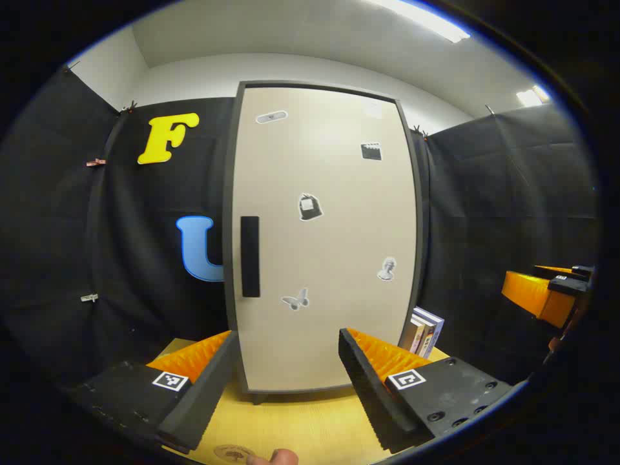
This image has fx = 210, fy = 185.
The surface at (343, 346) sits 13 centimeters from the camera.
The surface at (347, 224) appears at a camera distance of 36 centimeters.
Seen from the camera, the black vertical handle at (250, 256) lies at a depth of 31 centimeters.
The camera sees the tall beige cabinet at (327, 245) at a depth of 35 centimeters.
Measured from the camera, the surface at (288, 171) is 34 centimeters away.
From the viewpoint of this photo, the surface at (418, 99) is 105 centimeters away.
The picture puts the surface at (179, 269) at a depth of 74 centimeters.
